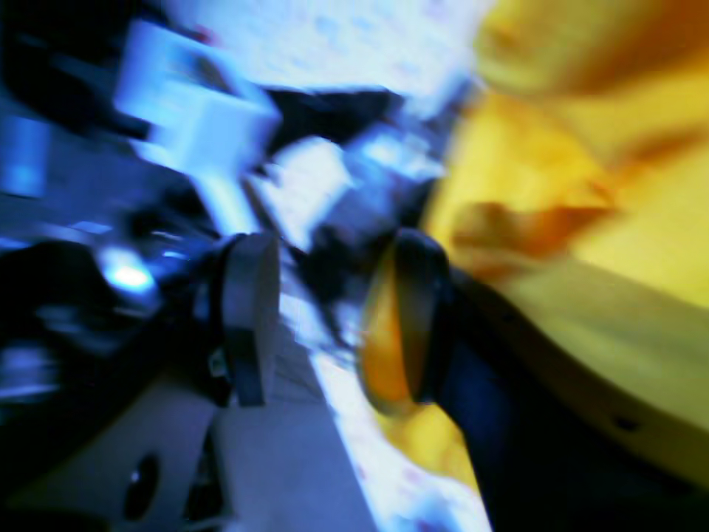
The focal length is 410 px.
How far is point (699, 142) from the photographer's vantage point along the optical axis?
0.145 metres

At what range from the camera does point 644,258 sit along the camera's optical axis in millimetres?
151

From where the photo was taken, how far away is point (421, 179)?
0.732 feet

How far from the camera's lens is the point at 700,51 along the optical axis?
0.145 meters

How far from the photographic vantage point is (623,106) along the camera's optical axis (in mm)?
160

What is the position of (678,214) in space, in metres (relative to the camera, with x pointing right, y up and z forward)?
(0.112, 0.018, 0.146)

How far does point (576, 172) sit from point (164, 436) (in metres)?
0.178

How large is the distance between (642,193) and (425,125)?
4.38 inches

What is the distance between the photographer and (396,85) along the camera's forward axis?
24.6 centimetres

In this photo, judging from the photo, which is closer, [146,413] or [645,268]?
[146,413]

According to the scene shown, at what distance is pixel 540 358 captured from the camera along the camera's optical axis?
0.218ft

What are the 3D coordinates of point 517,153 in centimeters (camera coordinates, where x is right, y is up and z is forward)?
(7.4, 5.1, 18.9)

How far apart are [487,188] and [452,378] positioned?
5.10 inches

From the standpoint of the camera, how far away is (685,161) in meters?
0.147

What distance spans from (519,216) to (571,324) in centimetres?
5.2

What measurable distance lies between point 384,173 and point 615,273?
13.1 centimetres

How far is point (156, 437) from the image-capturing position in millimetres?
66

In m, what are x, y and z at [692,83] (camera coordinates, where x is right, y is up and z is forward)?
(0.118, 0.064, 0.147)

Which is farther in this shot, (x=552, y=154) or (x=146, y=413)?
(x=552, y=154)
